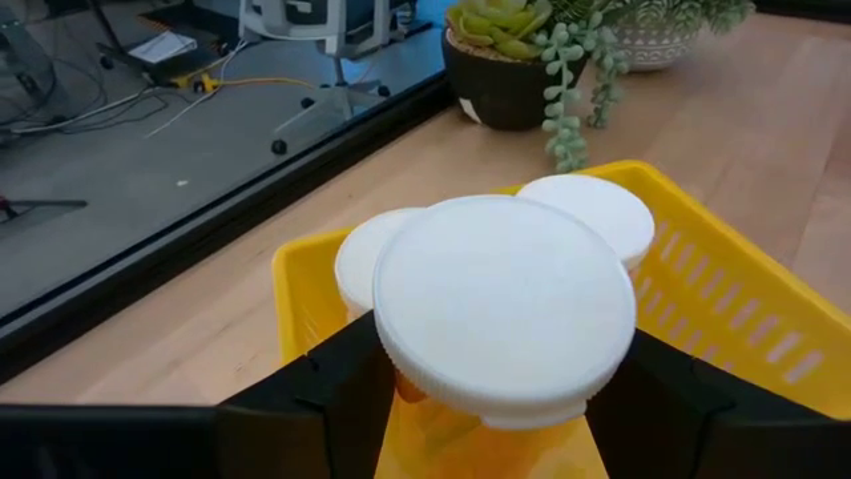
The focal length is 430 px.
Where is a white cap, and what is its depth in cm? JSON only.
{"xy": [505, 306], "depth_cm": 6.8}
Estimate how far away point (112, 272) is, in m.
0.198
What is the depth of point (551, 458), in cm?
14.6
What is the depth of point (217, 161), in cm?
187.2
